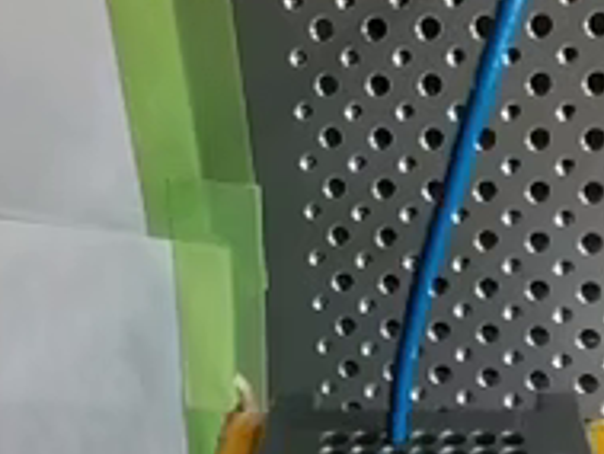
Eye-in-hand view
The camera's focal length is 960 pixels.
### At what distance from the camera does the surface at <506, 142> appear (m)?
approx. 0.356 m

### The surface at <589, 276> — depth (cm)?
approx. 36.2 cm

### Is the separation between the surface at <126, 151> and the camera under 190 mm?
no

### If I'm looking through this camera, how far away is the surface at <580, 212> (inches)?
approx. 14.0 in

